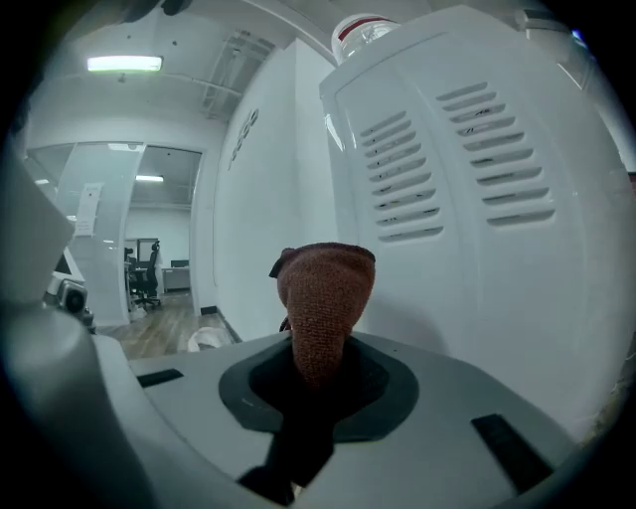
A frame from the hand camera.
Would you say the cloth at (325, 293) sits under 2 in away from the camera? No
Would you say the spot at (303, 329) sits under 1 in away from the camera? No
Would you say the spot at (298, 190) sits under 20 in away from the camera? Yes
